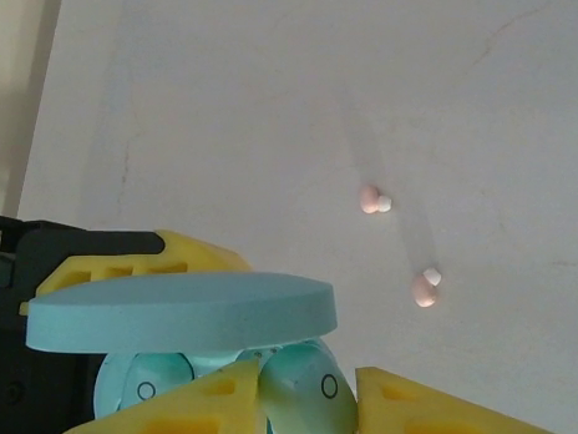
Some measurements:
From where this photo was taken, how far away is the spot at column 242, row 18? Roughly 46.2 cm from the viewpoint.
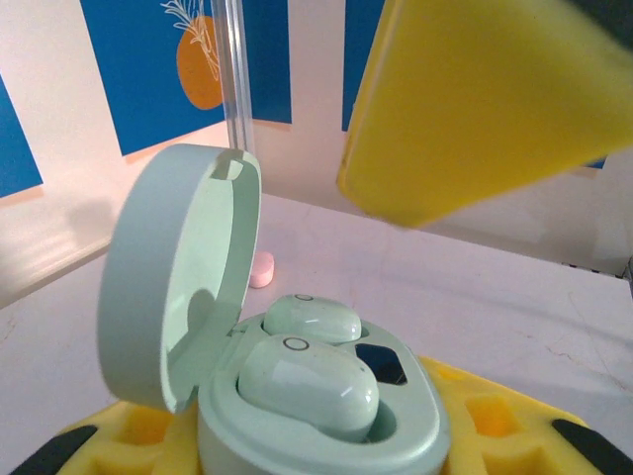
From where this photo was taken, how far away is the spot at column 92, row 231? Roughly 60.0 cm from the viewpoint.
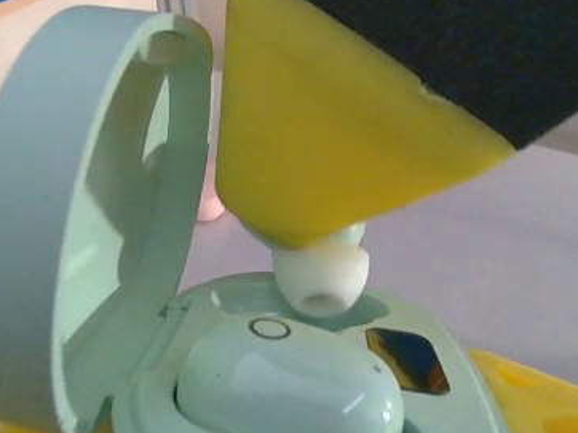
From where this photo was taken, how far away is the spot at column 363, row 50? Roughly 6.3 cm from the viewpoint.
